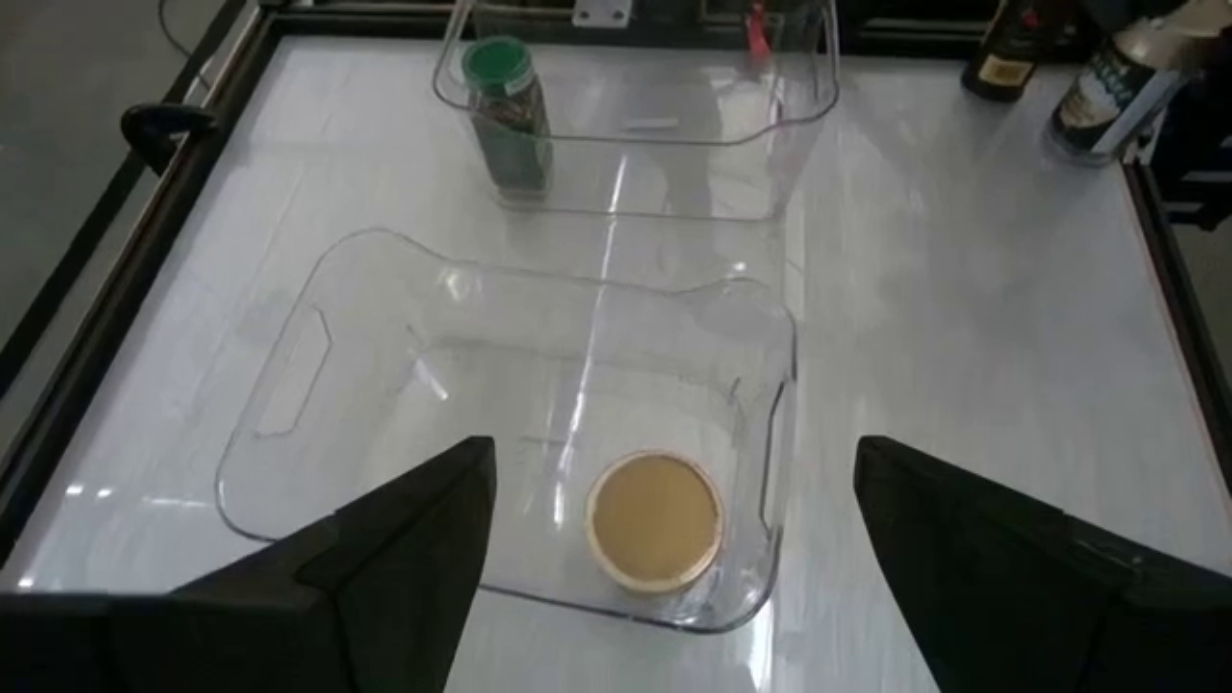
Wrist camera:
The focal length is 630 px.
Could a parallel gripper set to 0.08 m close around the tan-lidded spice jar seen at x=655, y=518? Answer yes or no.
yes
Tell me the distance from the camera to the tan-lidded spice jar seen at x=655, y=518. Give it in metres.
0.259 m.
